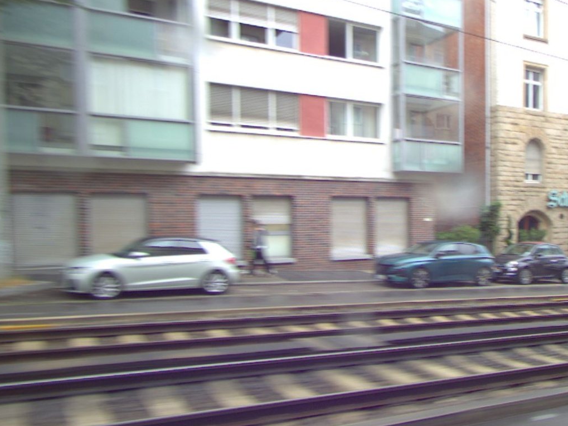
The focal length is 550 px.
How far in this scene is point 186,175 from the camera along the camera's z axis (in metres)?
18.5

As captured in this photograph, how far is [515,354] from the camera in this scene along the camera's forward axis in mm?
7462

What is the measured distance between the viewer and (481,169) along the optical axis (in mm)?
24804

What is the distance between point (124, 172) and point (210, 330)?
9.81 meters

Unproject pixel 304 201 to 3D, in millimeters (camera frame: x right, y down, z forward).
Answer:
(795, -391, 20150)

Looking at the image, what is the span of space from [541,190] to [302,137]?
1281 centimetres

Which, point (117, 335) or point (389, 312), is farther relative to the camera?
point (389, 312)

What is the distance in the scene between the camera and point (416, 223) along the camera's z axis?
2219 cm

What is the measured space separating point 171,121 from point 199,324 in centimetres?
984

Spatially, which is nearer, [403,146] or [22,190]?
[22,190]

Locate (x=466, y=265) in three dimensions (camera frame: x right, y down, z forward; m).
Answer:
(5.98, 1.63, 17.29)

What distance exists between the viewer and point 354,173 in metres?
21.1

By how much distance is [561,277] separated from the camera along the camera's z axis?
19387 millimetres

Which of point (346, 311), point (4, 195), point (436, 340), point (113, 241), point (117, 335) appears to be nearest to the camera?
point (436, 340)

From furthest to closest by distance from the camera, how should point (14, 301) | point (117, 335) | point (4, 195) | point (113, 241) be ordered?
point (113, 241), point (4, 195), point (14, 301), point (117, 335)

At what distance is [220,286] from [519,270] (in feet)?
35.8

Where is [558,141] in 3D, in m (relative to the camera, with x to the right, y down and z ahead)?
(13.50, -3.42, 25.90)

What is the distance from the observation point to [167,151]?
1760 cm

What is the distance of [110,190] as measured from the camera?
17.6 m

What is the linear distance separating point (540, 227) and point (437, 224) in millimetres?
5115

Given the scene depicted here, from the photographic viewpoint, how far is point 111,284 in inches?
511

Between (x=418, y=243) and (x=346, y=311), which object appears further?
(x=418, y=243)

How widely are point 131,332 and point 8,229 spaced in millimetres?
9695
